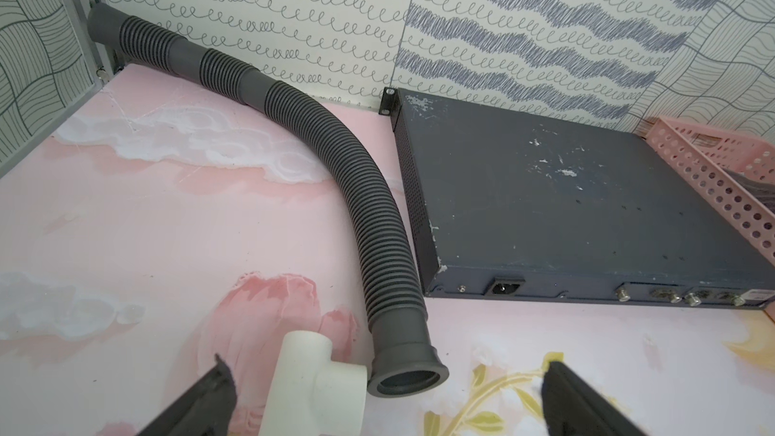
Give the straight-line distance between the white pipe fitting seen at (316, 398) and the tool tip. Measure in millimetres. 124
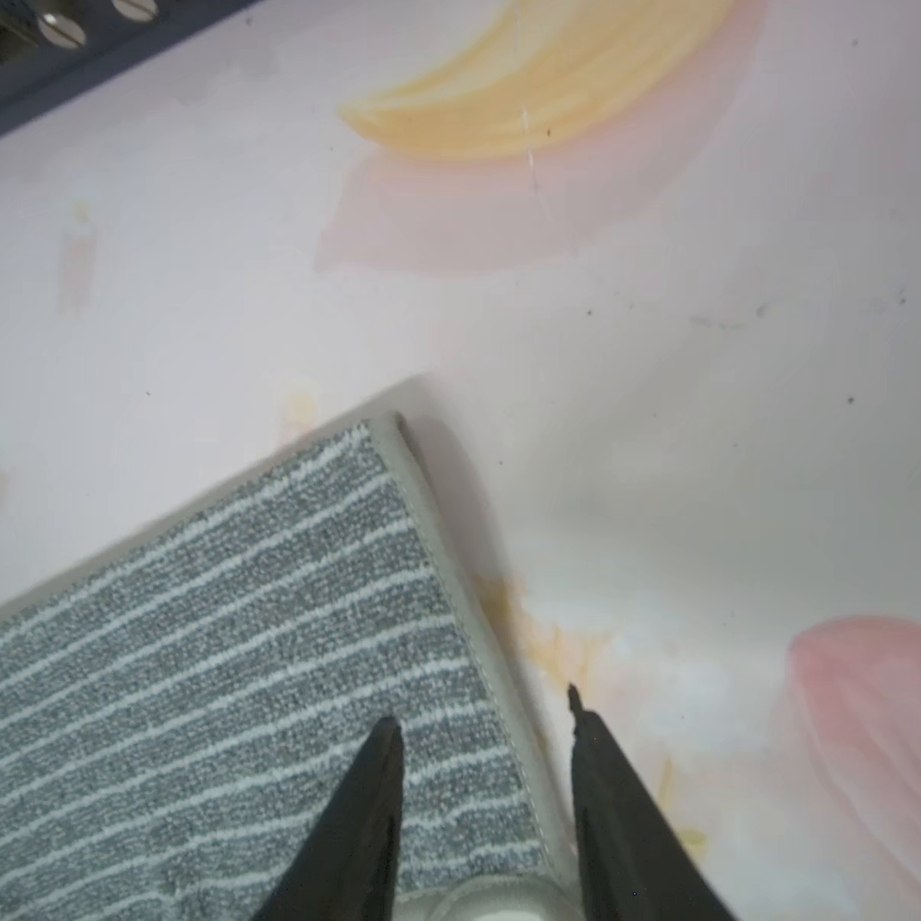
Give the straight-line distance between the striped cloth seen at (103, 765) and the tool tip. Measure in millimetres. 165
